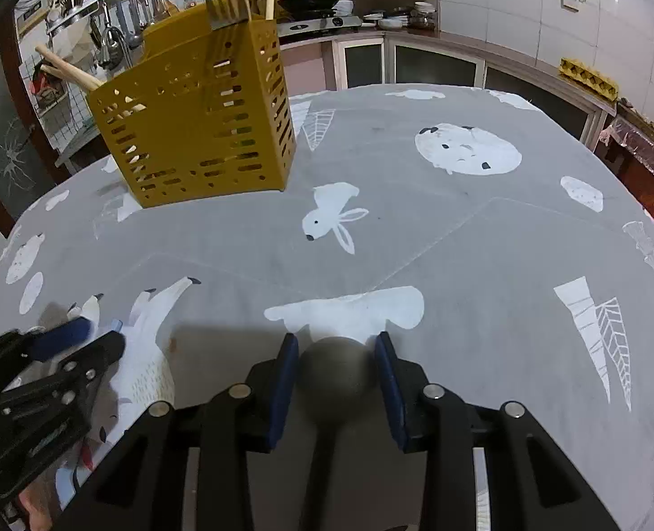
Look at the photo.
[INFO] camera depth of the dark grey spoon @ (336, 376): 11.0 centimetres
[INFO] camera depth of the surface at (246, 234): 18.0 centimetres
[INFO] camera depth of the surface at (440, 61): 90.1 centimetres
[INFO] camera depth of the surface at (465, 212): 17.1 centimetres
